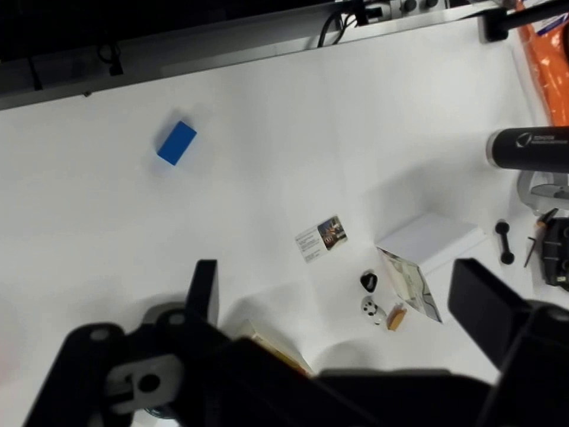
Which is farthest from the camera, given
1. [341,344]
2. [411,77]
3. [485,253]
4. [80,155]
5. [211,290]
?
[341,344]

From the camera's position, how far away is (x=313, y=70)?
686 mm

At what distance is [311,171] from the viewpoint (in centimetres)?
71.7

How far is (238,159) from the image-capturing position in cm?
67.9

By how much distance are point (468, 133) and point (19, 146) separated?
72.2 cm

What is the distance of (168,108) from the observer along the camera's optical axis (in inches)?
25.03

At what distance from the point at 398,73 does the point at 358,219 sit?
0.813 feet

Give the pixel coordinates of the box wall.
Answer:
(274, 344)

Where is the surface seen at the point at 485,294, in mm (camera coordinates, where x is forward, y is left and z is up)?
(142, -63, -26)

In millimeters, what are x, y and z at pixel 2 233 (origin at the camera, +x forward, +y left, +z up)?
(601, 407, -29)

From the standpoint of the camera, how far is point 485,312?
143 mm

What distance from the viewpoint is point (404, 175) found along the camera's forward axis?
766 millimetres

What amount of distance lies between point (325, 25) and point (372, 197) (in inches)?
15.81

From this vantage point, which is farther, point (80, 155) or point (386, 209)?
point (386, 209)

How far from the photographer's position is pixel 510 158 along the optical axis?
0.761 m

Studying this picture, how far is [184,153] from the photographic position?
652mm

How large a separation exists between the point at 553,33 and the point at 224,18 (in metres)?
0.628

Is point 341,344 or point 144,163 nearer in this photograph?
point 144,163
